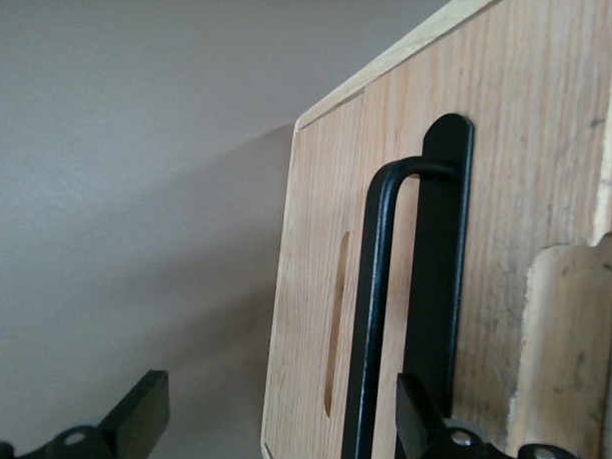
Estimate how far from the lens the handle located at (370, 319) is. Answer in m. 0.14
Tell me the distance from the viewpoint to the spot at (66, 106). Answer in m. 0.33
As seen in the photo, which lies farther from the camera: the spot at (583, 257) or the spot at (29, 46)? spot at (29, 46)
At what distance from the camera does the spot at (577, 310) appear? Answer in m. 0.11
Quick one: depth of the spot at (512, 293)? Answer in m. 0.13
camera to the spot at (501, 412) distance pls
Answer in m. 0.13
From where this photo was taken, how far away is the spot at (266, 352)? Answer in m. 0.39
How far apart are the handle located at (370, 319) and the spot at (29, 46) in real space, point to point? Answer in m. 0.35
